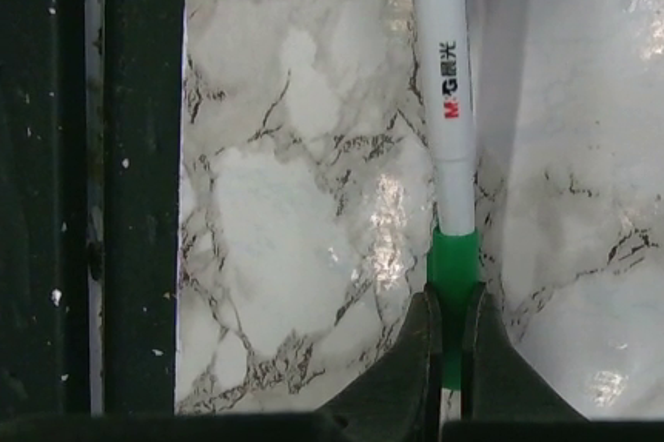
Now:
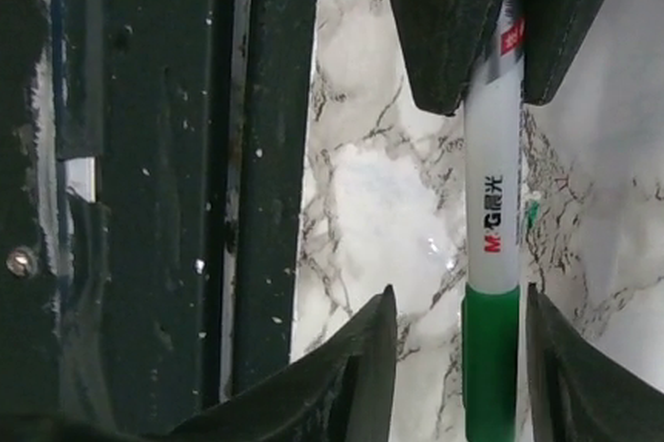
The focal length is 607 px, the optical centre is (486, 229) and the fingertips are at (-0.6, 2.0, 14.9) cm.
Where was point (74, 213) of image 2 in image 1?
out of view
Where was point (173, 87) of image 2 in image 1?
[10, 88]
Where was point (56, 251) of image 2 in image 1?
out of view
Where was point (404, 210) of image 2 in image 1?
[299, 218]
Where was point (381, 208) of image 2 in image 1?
[272, 218]
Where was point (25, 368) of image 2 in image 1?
out of view
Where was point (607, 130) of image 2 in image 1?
[516, 122]
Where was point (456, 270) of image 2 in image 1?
[361, 281]
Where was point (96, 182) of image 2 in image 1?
out of view
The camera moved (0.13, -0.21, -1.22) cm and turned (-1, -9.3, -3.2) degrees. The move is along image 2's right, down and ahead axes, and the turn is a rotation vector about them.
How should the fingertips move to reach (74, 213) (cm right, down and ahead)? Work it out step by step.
Match in image 1: out of view, so can't triangulate
Depth by eye ≈ 21.6 cm
Right of the camera ≈ -14.9 cm
Down from the camera ≈ -0.6 cm
Offset = (right, down, depth) - fingertips = (-14.9, -0.6, 21.6) - (-0.6, 2.0, 14.9) = (-14.3, -2.6, 6.7) cm
Between the fingers? no
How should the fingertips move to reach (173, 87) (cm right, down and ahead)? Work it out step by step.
Match in image 1: (10, 88)
Lens distortion: small
With the camera's turn undone = (10, 88) rotated by (1, 9.3, 3.2) degrees = (158, 70)
Disparity in y = 70 - 87 = -17 px
Pixels from centre = 70 - 229 = -159 px
Depth = (focal length * move down - pixels from centre * move ahead) / disparity = (607 * (-0.21) - (-159) * (-1.22)) / (-17) = (-127.47 - 193.98) / (-17) = -321.45 / (-17) = 18.9 cm
Right of the camera ≈ -9.9 cm
Down from the camera ≈ -4.5 cm
Offset = (right, down, depth) - fingertips = (-9.9, -4.5, 18.9) - (-0.6, 2.0, 14.9) = (-9.3, -6.5, 4.0) cm
Between the fingers? no
